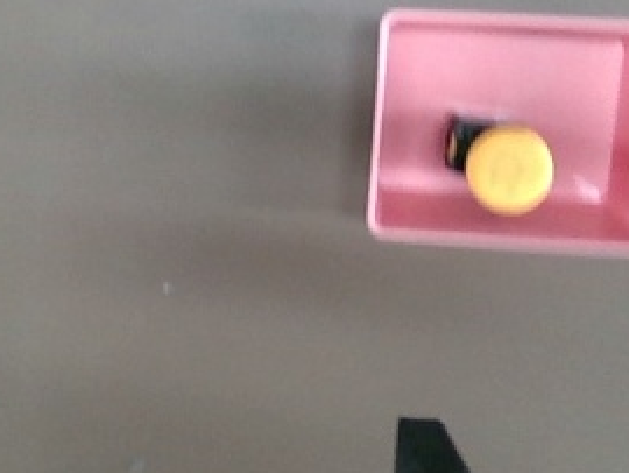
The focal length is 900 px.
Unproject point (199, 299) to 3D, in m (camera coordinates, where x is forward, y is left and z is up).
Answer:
(0.530, 0.068, -0.036)

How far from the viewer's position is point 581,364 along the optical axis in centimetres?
54.6

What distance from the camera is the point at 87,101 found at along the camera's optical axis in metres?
0.495

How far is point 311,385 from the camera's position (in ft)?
1.791

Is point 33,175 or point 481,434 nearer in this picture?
point 33,175

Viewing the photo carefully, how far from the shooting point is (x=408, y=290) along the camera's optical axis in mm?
531

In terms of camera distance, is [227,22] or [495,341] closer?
[227,22]

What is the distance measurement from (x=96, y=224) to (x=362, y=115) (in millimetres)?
164

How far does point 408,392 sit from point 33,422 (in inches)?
8.84

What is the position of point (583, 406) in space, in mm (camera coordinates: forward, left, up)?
(553, -151, -94)

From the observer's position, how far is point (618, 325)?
1.772ft

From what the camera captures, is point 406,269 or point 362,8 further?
point 406,269

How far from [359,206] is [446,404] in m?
0.127

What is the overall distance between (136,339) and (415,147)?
0.196 m

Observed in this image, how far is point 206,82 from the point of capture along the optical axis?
49.5cm

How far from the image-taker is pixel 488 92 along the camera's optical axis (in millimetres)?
501

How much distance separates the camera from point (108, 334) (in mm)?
534

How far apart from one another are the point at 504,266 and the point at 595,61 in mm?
123

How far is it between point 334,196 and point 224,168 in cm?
6.4

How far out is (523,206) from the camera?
17.14 inches

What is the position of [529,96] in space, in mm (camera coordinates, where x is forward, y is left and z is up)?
(502, -116, 77)
